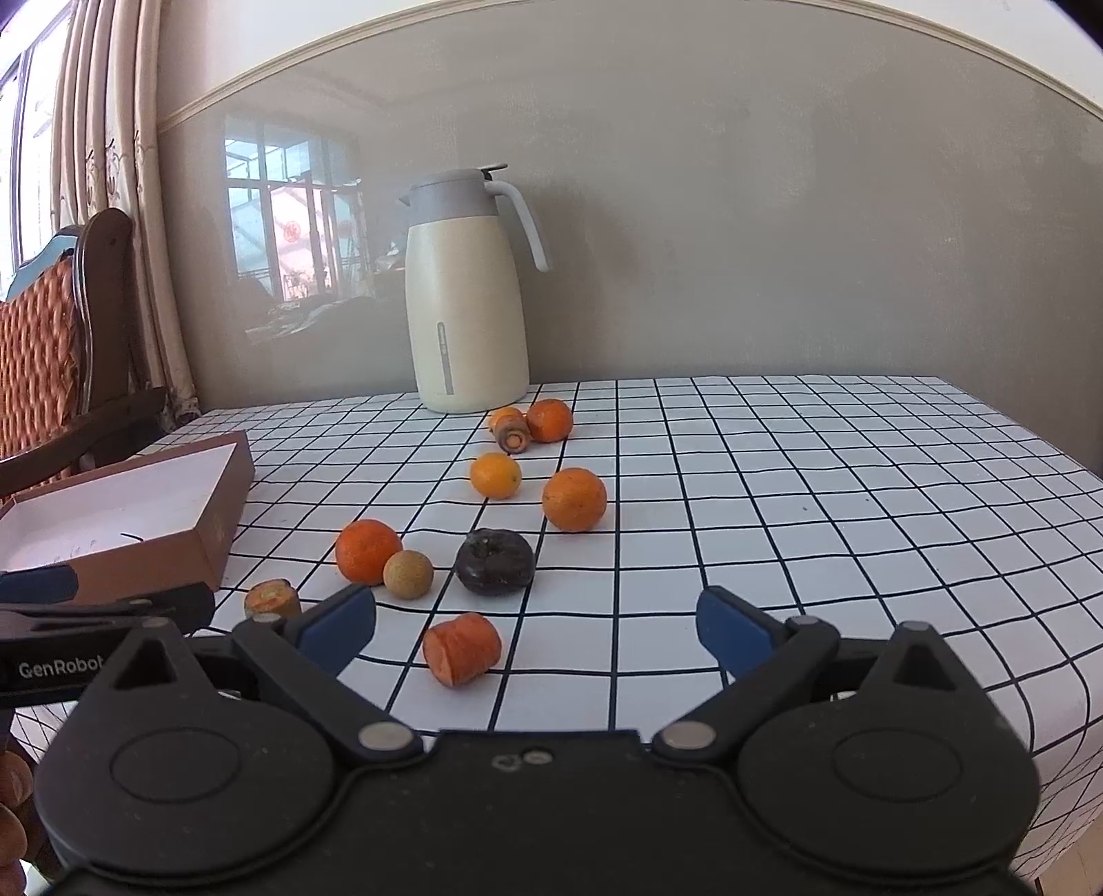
### What sign is the brown box at pixel (147,524)'s horizontal offset from centre if rightward counts as positive, positive or negative?
negative

### If the small tan fruit at pixel (407,573) were perfectly sharp in this shot, would any blur on the cream thermos jug come from it being in front of the focus or behind the focus?
behind the focus

